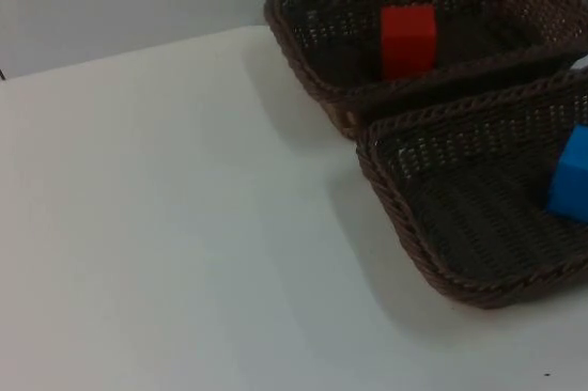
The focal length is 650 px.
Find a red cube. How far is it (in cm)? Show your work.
Location: (407, 27)
Edge pixels: (382, 43), (435, 40)
Span in the image = √((435 − 382)² + (43 − 40)²) = 53 px
Physical span ≈ 4.8 cm
Distance from the camera = focal length × physical span / span in the image = 650 × 4.8 / 53 = 58.9 cm
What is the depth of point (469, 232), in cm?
51.3
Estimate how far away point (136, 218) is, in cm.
55.0
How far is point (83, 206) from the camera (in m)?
0.561
